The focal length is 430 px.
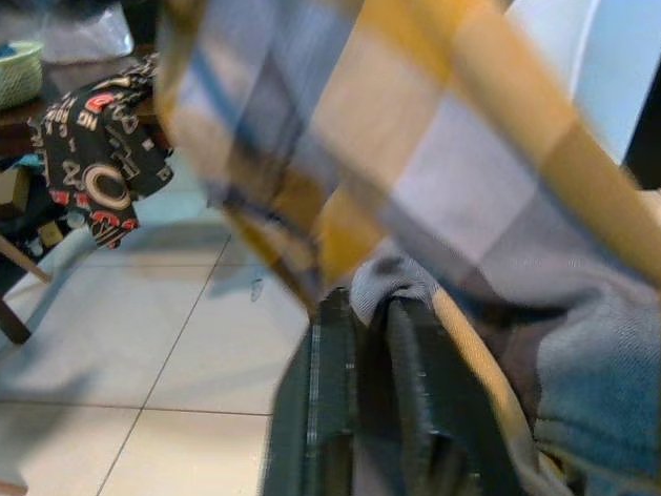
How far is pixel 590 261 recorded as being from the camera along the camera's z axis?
82 millimetres

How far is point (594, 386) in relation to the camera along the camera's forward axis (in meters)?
0.079

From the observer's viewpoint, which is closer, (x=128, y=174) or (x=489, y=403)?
(x=489, y=403)

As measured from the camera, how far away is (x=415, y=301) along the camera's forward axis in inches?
3.55

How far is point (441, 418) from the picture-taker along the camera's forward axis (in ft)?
0.218

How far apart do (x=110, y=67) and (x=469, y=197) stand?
3.849 ft

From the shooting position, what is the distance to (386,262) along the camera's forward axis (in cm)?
9.7

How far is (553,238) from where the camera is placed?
0.085m

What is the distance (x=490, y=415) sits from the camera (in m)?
0.069

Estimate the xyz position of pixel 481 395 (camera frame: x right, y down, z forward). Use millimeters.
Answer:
(25, 25, 71)

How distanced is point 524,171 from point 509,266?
20mm

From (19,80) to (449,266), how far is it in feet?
3.443

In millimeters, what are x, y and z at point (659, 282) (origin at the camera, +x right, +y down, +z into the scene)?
(59, 6, 76)

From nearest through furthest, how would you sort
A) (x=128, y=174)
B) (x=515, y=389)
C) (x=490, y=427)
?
(x=490, y=427)
(x=515, y=389)
(x=128, y=174)

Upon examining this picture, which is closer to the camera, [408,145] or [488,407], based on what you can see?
[488,407]

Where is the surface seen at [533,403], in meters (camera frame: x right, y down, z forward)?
(0.042, 0.032, 0.089)

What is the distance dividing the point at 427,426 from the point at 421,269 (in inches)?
1.63

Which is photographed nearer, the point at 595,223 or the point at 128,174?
the point at 595,223

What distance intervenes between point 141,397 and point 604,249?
1.159 metres

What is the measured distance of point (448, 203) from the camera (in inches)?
3.76

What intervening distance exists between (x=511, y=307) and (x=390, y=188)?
1.54 inches

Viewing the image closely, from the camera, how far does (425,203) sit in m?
0.099

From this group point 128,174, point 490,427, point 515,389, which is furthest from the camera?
point 128,174
